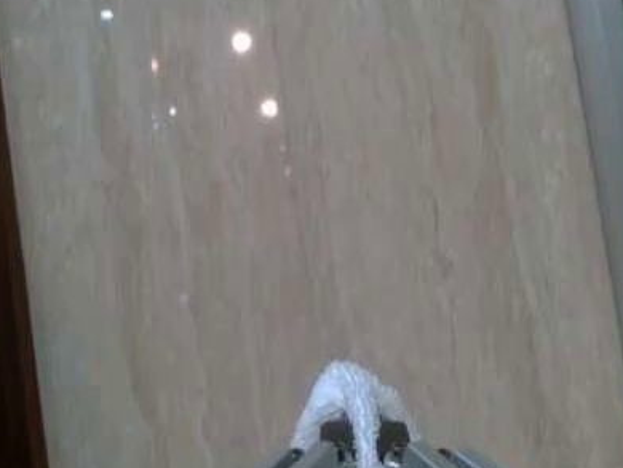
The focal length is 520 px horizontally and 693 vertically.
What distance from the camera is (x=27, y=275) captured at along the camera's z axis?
0.464 metres

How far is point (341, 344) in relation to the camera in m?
0.447

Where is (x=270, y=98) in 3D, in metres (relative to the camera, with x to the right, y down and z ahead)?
(-0.035, -0.090, 0.470)

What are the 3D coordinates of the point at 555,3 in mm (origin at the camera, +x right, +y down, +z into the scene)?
(222, -156, 466)

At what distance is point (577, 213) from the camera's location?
44.8cm

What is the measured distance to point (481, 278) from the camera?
0.447 m

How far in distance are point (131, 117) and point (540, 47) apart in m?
0.369

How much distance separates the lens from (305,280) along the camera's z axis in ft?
1.489

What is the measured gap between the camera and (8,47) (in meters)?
0.482

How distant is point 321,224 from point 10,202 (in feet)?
0.879

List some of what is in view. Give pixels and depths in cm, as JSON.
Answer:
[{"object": "beige wall", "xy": [347, 192], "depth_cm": 45.9}]

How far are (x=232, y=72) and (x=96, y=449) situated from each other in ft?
0.897

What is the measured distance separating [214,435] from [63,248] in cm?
18.1

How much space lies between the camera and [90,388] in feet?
1.488

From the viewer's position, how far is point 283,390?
1.466ft
